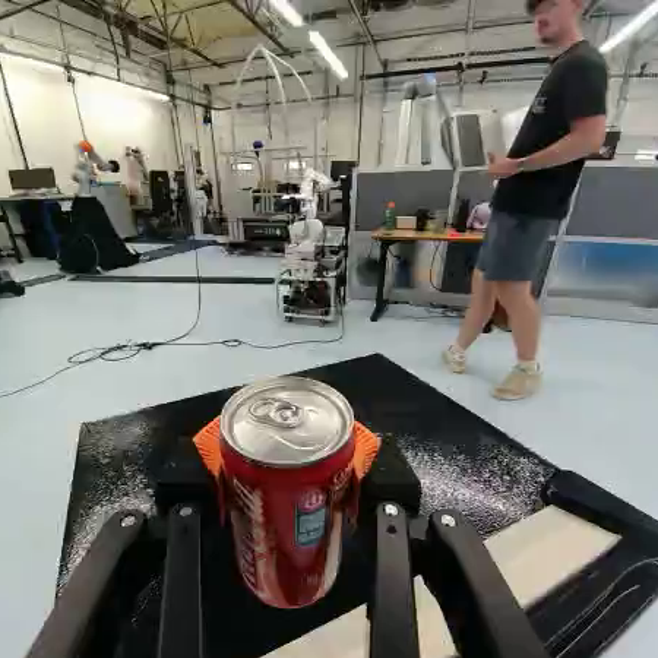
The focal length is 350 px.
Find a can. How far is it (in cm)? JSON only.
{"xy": [285, 427], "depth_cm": 14.0}
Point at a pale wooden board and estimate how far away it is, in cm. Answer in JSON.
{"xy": [549, 547], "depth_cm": 28.2}
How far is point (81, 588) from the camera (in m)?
0.099
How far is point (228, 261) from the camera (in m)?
5.486
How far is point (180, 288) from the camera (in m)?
4.154
